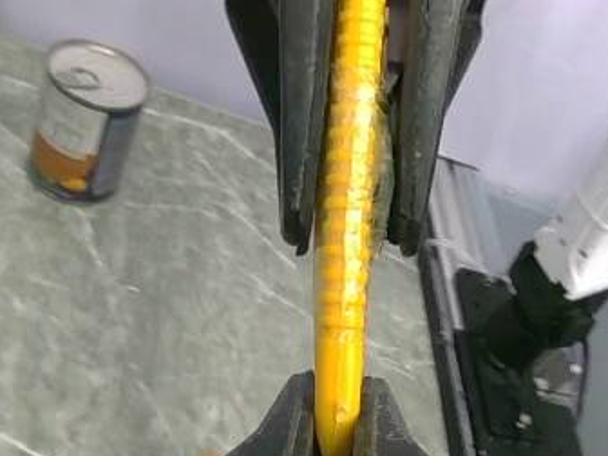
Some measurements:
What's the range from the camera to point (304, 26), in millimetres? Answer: Approximately 122 millimetres
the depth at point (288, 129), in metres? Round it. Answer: Approximately 0.12 metres
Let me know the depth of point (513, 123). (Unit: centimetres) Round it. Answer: Approximately 86 centimetres
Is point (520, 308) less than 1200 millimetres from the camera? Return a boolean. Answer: True
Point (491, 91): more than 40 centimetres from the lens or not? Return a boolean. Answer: True
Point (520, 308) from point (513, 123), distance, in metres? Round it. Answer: Approximately 0.31 metres
